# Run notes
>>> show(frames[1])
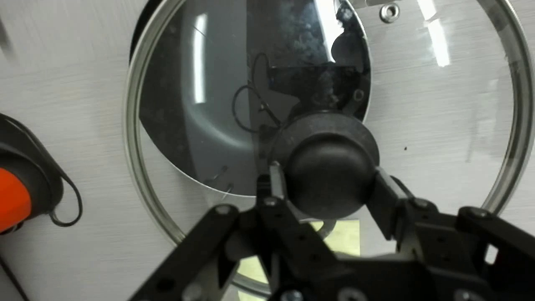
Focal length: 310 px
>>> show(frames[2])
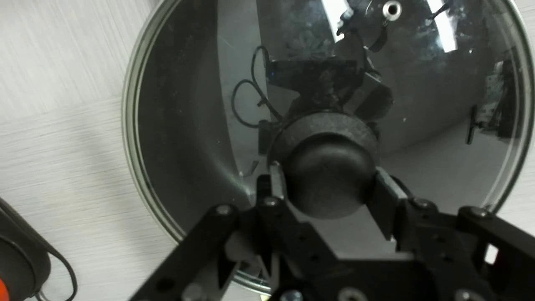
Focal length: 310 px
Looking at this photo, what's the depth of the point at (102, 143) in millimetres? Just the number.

324

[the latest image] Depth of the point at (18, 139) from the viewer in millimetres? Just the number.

328

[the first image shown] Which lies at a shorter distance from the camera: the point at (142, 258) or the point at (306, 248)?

point at (306, 248)

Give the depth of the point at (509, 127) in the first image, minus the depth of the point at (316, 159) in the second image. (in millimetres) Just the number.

247

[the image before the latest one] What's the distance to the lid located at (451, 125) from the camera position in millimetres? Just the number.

406

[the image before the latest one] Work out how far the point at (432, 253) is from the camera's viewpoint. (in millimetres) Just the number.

91

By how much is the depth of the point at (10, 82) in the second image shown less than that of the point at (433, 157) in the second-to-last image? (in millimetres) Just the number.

120

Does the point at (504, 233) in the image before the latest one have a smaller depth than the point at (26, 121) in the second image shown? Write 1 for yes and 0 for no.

1

